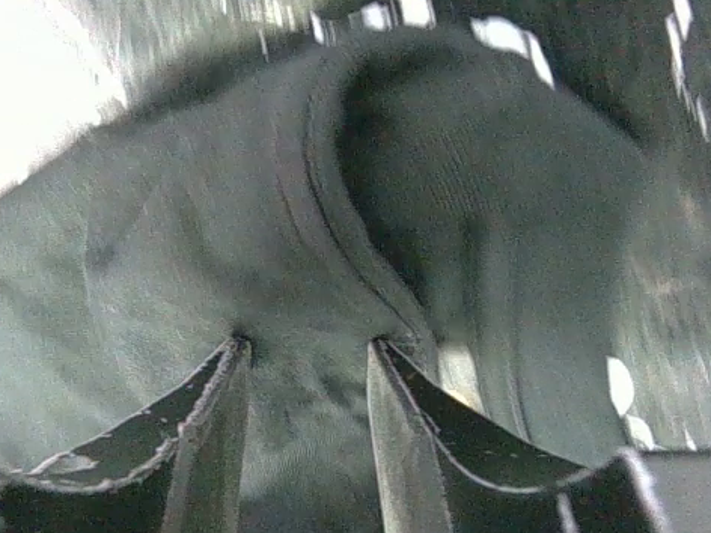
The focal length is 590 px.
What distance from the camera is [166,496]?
2.55 inches

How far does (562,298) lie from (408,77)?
60 millimetres

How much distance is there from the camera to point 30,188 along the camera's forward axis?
165 mm

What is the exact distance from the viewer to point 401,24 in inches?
4.36

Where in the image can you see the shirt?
(125, 283)

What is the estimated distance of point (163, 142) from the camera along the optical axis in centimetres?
14.2

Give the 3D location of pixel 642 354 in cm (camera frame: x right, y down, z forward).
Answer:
(6.6, 2.1, 14.1)

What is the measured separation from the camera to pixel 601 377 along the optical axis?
0.480 feet

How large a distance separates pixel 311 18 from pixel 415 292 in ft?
0.213

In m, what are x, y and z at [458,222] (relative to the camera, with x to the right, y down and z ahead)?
(0.022, -0.010, 0.131)

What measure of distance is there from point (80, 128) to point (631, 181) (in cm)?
12.9

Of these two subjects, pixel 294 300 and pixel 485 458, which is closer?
pixel 485 458

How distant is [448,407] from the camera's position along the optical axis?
3.92 inches

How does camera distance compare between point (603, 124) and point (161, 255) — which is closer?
point (603, 124)

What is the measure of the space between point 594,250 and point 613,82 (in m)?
0.037

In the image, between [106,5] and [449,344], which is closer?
[106,5]

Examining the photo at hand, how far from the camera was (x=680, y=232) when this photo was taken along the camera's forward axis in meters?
0.122

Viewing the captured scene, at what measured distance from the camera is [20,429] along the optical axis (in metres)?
0.222
